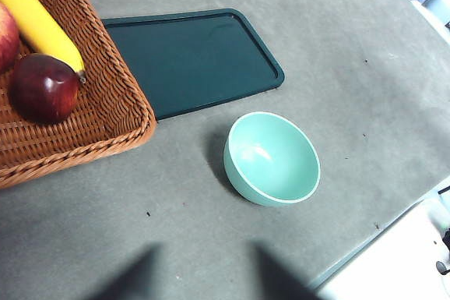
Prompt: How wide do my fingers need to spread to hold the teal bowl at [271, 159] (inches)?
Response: 4.7 inches.

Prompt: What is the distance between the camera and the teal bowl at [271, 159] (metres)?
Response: 0.468 metres.

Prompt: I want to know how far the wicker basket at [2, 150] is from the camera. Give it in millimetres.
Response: 342 millimetres.

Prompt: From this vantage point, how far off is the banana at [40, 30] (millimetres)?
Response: 371 millimetres.

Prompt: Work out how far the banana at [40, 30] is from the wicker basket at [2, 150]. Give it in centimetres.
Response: 13.1 centimetres.

